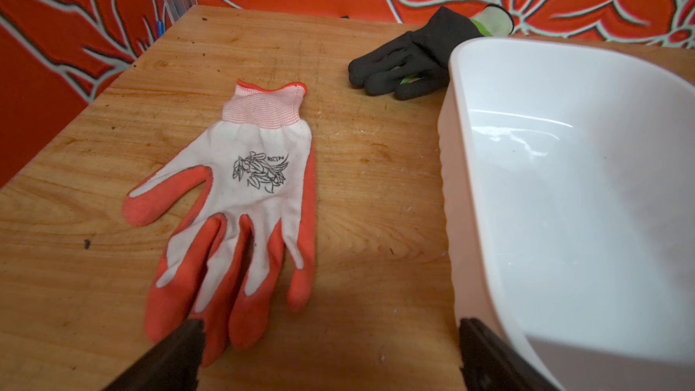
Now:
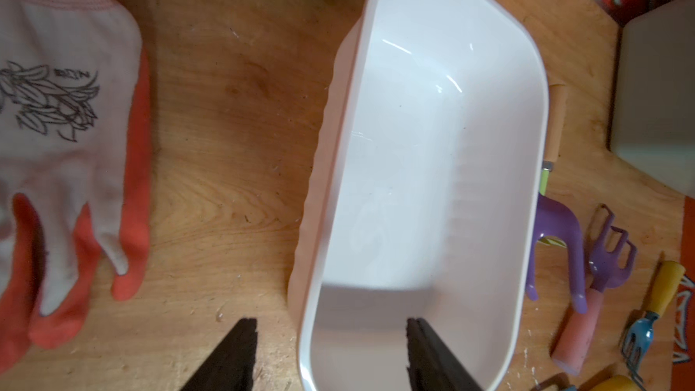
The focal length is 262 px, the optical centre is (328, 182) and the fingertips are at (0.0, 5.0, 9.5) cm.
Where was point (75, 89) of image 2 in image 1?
[275, 166]
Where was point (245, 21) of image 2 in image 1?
[368, 124]
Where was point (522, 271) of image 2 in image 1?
out of view
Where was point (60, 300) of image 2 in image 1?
[257, 286]
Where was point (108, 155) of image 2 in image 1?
[292, 192]
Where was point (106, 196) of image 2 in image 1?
[291, 212]
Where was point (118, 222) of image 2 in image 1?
[297, 232]
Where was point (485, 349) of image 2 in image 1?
out of view
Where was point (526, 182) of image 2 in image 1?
out of view
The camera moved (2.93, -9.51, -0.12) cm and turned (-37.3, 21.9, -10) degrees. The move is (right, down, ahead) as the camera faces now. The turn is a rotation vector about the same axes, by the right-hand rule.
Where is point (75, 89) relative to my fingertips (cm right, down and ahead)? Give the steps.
Same point in image 1: (275, 166)
Lens distortion: small
With the camera's turn undone = (275, 166) rotated by (37.3, -21.9, 10) degrees = (132, -106)
Disparity in y = -106 − 89 = -195 px
Pixels from centre = -106 − 182 = -288 px
Depth = (focal length × move down − pixels from centre × move ahead) ÷ disparity = (262 × (-9.51) − (-288) × (-0.12)) ÷ (-195) = (-2491.62 − 34.56) ÷ (-195) = -2526.18 ÷ (-195) = 13.0 cm
Right of the camera ≈ -12.6 cm
Down from the camera ≈ -4.3 cm
Offset = (right, down, depth) − fingertips = (-12.6, -4.3, 13.0) − (0.0, 5.0, 9.5) = (-12.6, -9.3, 3.5) cm
Is that point where the fingertips would close? no
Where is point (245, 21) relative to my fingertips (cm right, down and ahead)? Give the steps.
Same point in image 1: (368, 124)
Lens distortion: small
With the camera's turn undone = (368, 124) rotated by (37.3, -21.9, 10) degrees = (293, -127)
Disparity in y = -127 − 21 = -148 px
Pixels from centre = -127 − 182 = -309 px
Depth = (focal length × move down − pixels from centre × move ahead) ÷ disparity = (262 × (-9.51) − (-309) × (-0.12)) ÷ (-148) = (-2491.62 − 37.08) ÷ (-148) = -2528.7 ÷ (-148) = 17.1 cm
Right of the camera ≈ -5.4 cm
Down from the camera ≈ -9.8 cm
Offset = (right, down, depth) − fingertips = (-5.4, -9.8, 17.1) − (0.0, 5.0, 9.5) = (-5.4, -14.8, 7.6) cm
Is that point where the fingertips would close? no
